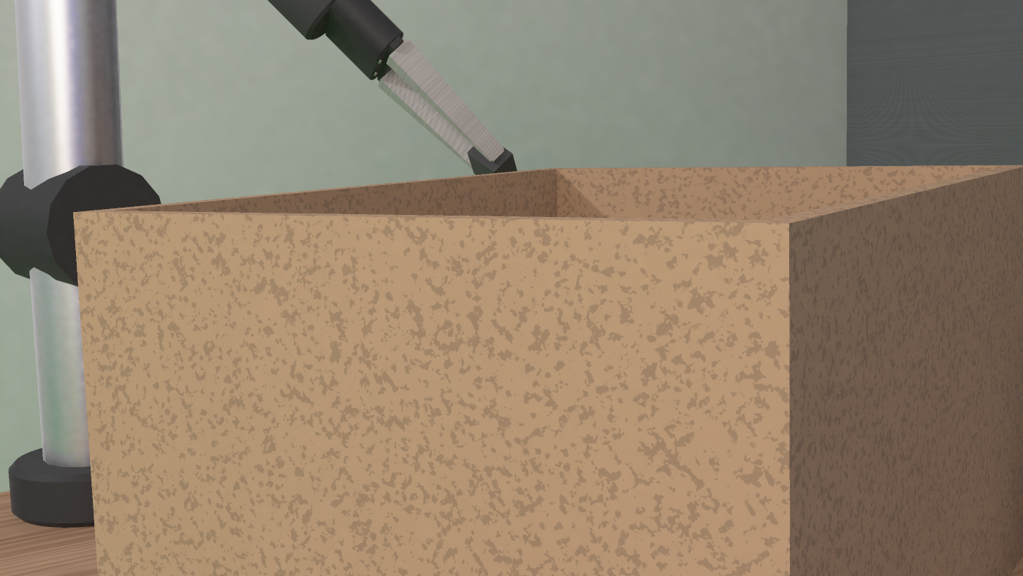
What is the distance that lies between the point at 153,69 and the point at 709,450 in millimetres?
3021

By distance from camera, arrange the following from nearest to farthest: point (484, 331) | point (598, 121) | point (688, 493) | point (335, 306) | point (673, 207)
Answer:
point (688, 493) → point (484, 331) → point (335, 306) → point (673, 207) → point (598, 121)

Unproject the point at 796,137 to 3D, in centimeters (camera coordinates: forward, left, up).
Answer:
(436.8, -92.9, 49.1)

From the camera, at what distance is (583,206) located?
0.863 m

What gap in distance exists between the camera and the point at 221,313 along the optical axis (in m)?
0.509

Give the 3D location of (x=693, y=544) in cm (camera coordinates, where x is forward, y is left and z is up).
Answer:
(41.9, -5.7, -8.0)

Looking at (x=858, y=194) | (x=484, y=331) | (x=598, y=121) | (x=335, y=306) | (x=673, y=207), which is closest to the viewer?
(x=484, y=331)

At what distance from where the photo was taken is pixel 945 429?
57.8cm

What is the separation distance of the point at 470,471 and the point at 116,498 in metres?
0.175

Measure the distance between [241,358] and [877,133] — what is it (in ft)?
13.493

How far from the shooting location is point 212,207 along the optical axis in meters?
0.597

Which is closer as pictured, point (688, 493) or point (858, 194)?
point (688, 493)

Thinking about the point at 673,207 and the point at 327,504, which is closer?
the point at 327,504

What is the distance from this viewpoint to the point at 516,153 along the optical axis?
12.468ft

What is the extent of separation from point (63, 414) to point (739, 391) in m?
0.593

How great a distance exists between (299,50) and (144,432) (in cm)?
298.9

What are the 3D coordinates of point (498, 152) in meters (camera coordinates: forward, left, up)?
(1.115, 0.011, 0.113)

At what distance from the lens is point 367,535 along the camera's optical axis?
1.593 ft

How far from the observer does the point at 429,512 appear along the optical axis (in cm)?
47.0

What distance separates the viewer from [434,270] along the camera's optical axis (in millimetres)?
457

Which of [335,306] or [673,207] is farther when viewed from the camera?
[673,207]

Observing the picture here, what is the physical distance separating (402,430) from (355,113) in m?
3.117

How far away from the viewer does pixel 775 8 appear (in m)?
4.269
